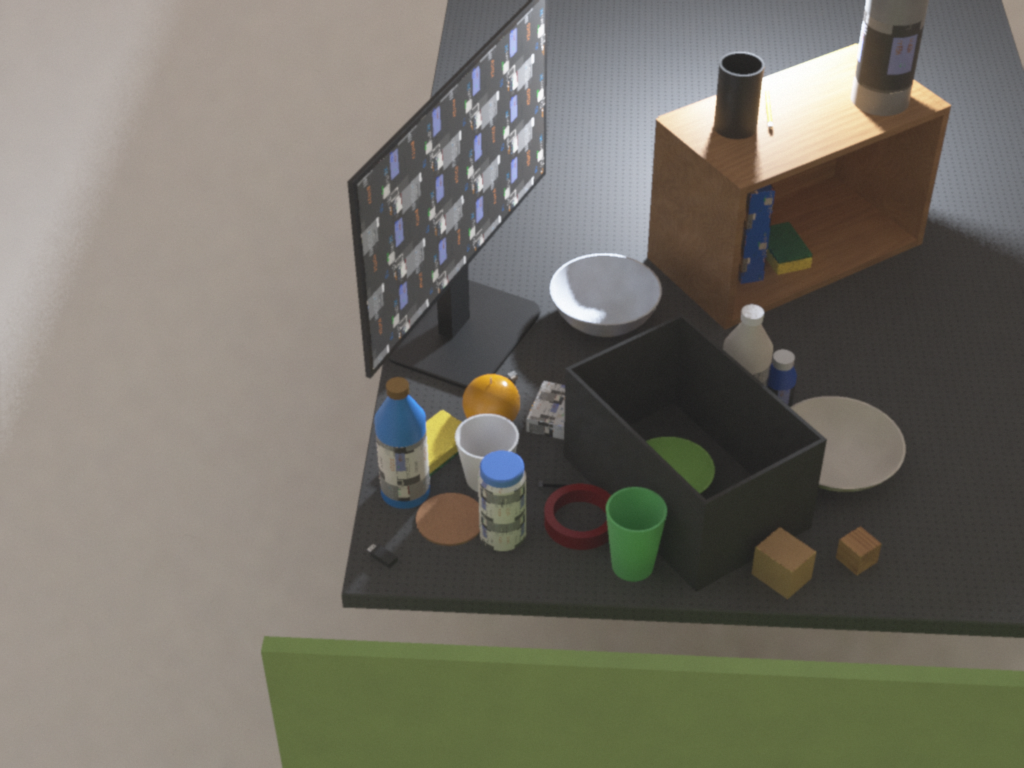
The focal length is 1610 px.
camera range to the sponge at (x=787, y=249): 2.56 m
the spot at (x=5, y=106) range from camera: 4.17 m
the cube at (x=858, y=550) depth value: 2.10 m
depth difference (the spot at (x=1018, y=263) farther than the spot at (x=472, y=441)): 0.35 m
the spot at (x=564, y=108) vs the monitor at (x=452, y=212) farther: the spot at (x=564, y=108)
